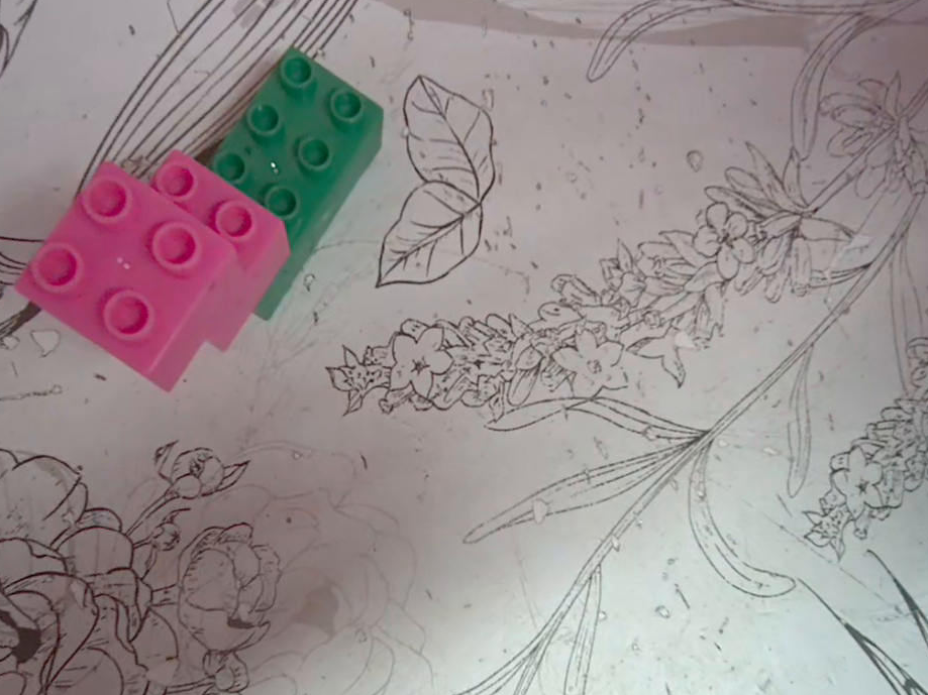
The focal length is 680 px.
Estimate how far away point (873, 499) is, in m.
0.22
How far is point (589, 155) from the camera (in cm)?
22.1
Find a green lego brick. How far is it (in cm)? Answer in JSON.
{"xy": [295, 154], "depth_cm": 18.8}
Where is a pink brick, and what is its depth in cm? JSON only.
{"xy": [208, 189], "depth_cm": 16.4}
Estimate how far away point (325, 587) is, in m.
0.19
